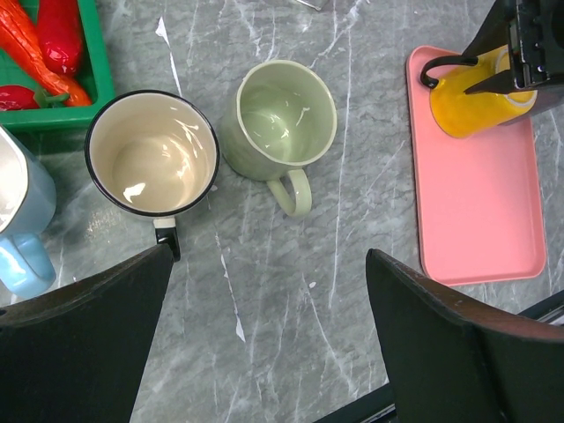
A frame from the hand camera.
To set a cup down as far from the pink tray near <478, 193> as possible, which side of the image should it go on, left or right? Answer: Left.
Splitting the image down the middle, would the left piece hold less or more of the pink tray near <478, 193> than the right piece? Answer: Less.
